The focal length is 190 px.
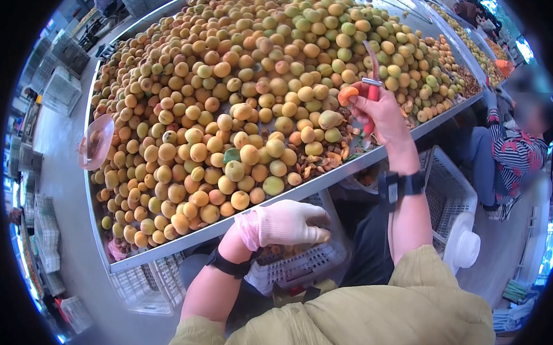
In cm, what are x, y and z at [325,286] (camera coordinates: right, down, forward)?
(13.3, 32.2, 43.2)

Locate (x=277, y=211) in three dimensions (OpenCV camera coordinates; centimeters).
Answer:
(0.1, 5.8, 26.6)

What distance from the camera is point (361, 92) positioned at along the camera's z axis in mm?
274

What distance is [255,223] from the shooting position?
25.1 centimetres

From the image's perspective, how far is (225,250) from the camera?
0.245 metres

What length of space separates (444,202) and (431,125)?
0.808 metres

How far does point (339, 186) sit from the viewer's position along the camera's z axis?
0.745 metres

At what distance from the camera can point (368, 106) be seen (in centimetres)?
25.7

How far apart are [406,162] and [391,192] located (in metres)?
0.058

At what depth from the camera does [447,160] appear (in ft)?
1.969

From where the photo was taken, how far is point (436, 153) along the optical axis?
0.580 meters

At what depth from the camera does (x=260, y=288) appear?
0.539m

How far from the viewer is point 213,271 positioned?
0.784 ft

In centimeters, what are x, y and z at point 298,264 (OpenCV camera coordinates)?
(7.9, 34.7, 63.1)

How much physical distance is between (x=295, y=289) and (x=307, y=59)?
0.670 meters

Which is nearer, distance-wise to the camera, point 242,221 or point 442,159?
point 242,221

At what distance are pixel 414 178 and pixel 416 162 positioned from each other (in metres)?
0.027

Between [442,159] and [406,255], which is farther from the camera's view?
[442,159]

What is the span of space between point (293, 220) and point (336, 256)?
1.366 ft

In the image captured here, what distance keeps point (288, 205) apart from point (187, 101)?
1.149 feet
